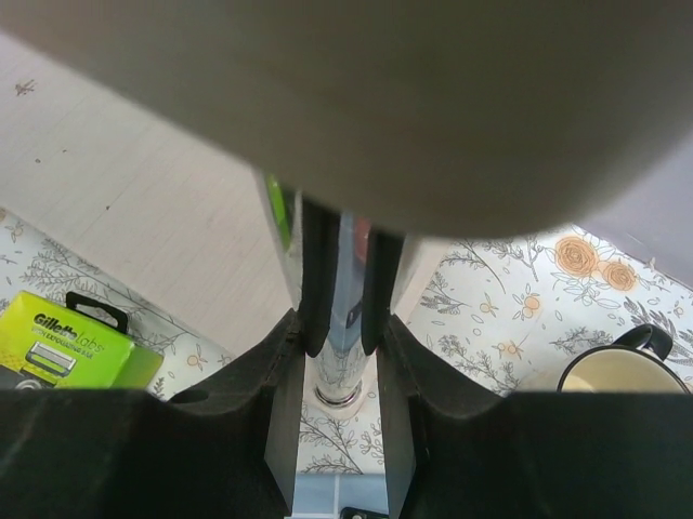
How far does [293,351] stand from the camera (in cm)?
10.5

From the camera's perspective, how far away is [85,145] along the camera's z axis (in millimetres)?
336

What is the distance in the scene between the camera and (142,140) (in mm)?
340

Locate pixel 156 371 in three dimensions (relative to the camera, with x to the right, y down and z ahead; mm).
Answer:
(-150, 85, 333)

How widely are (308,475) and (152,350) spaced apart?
14.9cm

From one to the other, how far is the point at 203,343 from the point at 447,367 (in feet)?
0.95

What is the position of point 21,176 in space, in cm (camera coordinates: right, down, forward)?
(-25.0, -6.7, 32.3)

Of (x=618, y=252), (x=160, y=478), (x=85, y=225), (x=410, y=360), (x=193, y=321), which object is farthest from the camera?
(x=618, y=252)

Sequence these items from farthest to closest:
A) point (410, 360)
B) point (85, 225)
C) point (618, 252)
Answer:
point (618, 252) → point (85, 225) → point (410, 360)

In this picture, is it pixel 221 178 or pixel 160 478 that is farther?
pixel 221 178

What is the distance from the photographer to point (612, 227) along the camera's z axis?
1.272ft

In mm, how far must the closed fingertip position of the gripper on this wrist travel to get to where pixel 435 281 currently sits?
237

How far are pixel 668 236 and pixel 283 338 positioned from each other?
15.15 inches

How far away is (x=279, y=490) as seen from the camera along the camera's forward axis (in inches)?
3.21

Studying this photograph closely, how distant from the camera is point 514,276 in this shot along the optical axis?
0.38 metres

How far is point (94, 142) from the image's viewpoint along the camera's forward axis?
0.34 metres

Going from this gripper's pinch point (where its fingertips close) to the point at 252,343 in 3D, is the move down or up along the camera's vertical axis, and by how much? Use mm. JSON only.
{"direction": "down", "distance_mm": 33}

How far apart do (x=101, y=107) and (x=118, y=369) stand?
0.22 meters

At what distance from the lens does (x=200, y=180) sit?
327 millimetres

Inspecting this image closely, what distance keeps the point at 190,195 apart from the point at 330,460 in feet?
0.74

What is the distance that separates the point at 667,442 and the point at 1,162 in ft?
1.40

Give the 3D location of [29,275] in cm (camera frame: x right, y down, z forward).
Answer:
(-27.2, 0.9, 36.1)

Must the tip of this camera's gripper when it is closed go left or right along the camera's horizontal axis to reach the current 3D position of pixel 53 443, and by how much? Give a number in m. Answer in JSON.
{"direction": "left", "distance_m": 0.020}

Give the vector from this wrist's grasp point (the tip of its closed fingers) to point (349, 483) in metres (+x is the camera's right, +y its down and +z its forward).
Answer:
(0.003, 0.139, 0.155)

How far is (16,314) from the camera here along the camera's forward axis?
29.5 cm

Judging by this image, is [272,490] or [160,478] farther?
[272,490]

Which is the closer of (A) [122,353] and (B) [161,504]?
(B) [161,504]
